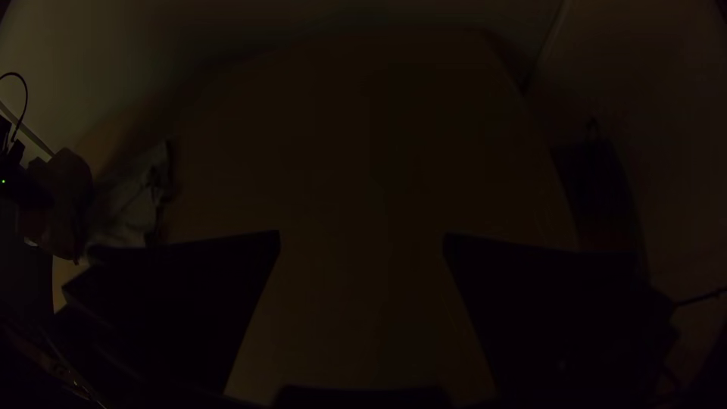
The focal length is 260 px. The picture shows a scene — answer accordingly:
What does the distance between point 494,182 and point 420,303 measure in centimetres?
16.2

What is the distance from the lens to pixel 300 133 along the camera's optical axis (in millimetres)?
337

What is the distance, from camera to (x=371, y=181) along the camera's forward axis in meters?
0.298

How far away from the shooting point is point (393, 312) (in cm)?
23.5

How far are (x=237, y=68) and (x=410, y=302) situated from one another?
1.550 ft

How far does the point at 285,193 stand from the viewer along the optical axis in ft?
0.989

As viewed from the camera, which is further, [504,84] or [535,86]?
[535,86]

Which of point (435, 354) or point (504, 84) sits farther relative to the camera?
point (504, 84)

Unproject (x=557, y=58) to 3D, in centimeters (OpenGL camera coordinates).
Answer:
(54.3, 31.8, -51.9)

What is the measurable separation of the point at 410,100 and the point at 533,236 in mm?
238

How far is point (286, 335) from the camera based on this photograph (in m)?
0.231

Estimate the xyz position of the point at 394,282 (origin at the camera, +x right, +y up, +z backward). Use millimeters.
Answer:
(33, -112, -249)

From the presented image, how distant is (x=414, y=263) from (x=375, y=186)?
9.6 cm

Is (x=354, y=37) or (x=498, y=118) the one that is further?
(x=354, y=37)

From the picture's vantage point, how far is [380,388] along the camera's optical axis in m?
0.198

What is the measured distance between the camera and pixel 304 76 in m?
0.386

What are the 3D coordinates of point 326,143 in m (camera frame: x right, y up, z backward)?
(-0.045, 0.037, -0.326)

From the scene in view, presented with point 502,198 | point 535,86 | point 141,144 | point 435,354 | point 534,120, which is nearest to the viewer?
point 435,354

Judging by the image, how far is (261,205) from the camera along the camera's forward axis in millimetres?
298

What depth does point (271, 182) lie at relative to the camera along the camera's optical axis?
31.0 cm

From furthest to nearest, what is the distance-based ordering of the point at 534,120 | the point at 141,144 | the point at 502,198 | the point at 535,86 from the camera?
the point at 535,86 → the point at 141,144 → the point at 534,120 → the point at 502,198

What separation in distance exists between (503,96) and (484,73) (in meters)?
0.051

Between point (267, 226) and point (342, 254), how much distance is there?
9.5 cm
